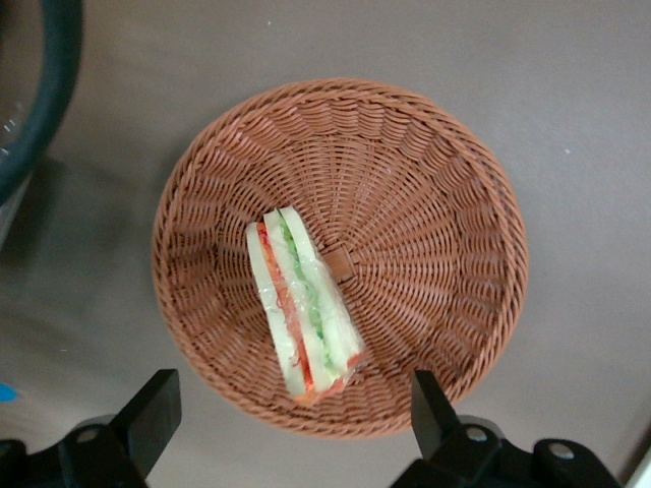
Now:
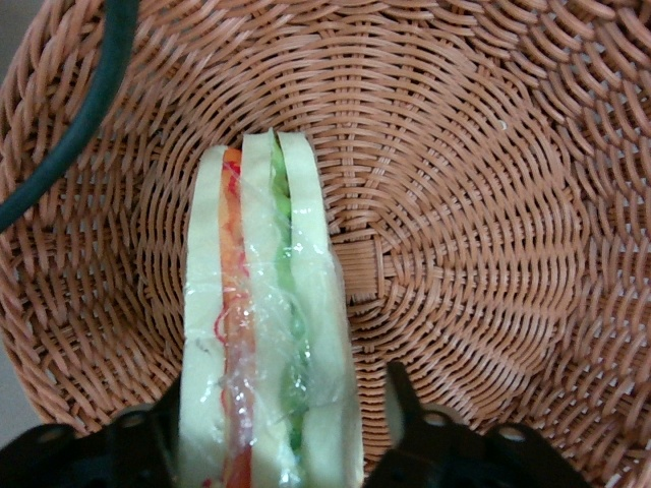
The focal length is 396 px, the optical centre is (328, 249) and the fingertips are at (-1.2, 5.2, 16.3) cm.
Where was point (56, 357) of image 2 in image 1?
[203, 348]
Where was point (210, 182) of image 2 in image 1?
[254, 242]
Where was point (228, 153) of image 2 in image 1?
[258, 225]
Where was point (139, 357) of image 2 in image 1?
[240, 342]
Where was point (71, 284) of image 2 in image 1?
[199, 311]
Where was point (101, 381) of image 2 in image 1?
[226, 357]
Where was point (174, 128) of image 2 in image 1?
[226, 219]
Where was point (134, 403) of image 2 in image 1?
[245, 365]
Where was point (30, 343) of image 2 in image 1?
[190, 343]
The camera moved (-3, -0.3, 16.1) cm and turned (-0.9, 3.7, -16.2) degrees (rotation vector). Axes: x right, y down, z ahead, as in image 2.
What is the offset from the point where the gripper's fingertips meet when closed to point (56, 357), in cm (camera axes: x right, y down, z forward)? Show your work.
In image 1: (203, 348)
Lens distortion: small
With the camera's turn undone = (203, 348) rotated by (0.9, -3.7, 16.2) degrees = (152, 301)
Shift in x = 152 - 56 = 96 px
Pixels from centre = 152 - 328 = -176 px
Depth = (focal length * move right - pixels from centre * move ahead) / shift = (396 * (-3) - (-176) * 16.1) / 96 = (-1188 - (-2833.6)) / 96 = 1645.6 / 96 = 17.1 cm
Right of the camera ≈ -11.9 cm
Down from the camera ≈ 4.7 cm
From the fingertips = (right, down, depth) - fingertips = (-11.9, 4.7, 17.1) - (-1.2, 5.2, 16.3) = (-10.7, -0.5, 0.8) cm
Would closing now pinch that exact spot? no
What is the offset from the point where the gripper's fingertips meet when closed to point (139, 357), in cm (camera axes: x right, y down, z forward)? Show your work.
In image 1: (240, 342)
Lens distortion: small
With the camera's turn undone = (240, 342) rotated by (0.9, -3.7, 16.2) degrees = (191, 305)
Shift in x = 191 - 139 = 52 px
Pixels from centre = 191 - 328 = -137 px
Depth = (focal length * move right - pixels from centre * move ahead) / shift = (396 * (-3) - (-137) * 16.1) / 52 = (-1188 - (-2205.7)) / 52 = 1017.7 / 52 = 19.6 cm
Right of the camera = (x - centre x) * depth / focal length = (139 - 328) * 19.6 / 396 = -9.4 cm
Down from the camera = (y - centre y) * depth / focal length = (357 - 249) * 19.6 / 396 = 5.3 cm
From the fingertips = (right, down, depth) - fingertips = (-9.4, 5.3, 19.6) - (-1.2, 5.2, 16.3) = (-8.2, 0.1, 3.3) cm
Would closing now pinch that exact spot? no
